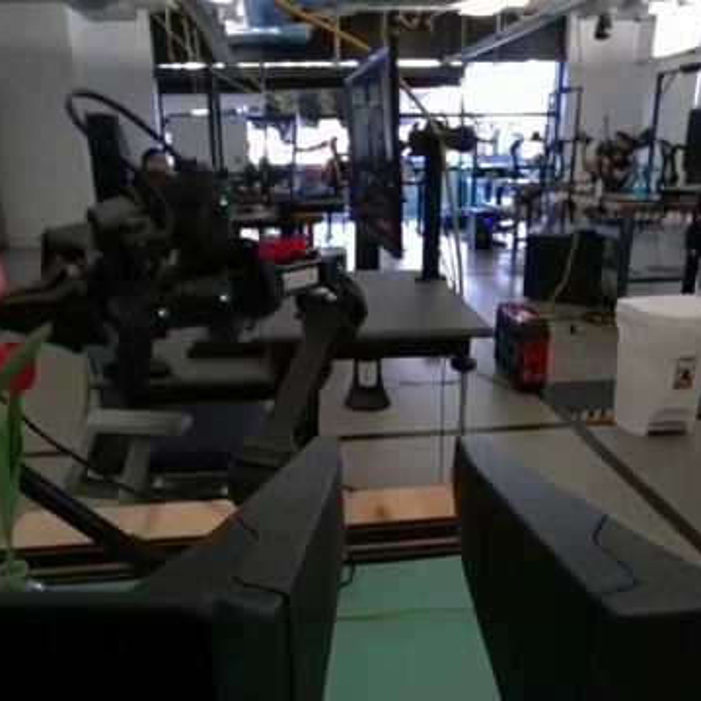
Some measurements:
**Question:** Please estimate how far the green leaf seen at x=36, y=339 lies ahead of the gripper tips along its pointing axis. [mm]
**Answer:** Estimated 349 mm.

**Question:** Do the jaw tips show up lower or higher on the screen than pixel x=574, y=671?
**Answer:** The jaw tips are higher in the photo.

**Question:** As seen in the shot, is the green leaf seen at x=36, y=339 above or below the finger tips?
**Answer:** In the shot, the green leaf seen at x=36, y=339 is above the finger tips.

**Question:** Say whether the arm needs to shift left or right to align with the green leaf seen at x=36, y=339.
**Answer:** That's left.

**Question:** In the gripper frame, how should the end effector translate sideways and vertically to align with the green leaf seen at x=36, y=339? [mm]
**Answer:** You'd move 239 mm to the left and 101 mm down.

